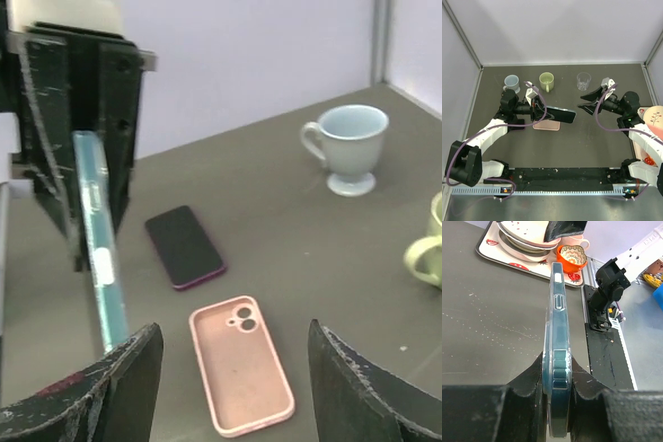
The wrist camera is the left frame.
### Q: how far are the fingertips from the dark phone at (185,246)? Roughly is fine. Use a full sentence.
The Euclidean distance from the gripper fingertips to the dark phone at (185,246) is 436mm.

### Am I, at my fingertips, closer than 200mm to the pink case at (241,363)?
No

